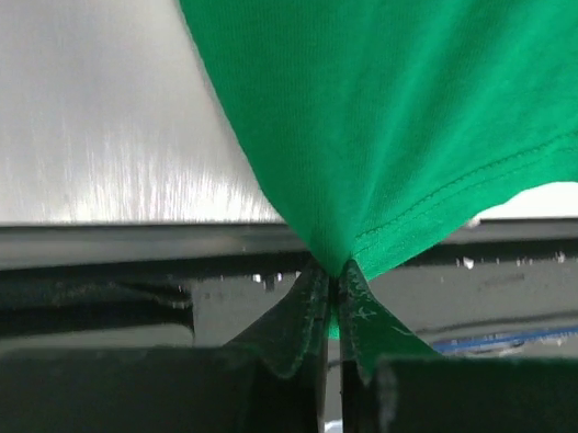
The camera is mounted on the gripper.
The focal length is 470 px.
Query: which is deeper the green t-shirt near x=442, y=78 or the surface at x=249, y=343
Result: the green t-shirt near x=442, y=78
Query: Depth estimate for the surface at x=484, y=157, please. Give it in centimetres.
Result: about 15.0 cm
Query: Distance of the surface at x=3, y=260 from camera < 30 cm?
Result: yep
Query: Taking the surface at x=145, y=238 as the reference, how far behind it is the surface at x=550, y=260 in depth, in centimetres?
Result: about 5.2 cm
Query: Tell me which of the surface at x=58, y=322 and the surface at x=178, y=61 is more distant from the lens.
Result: the surface at x=58, y=322
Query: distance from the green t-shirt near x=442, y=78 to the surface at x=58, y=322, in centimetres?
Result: about 13.4 cm
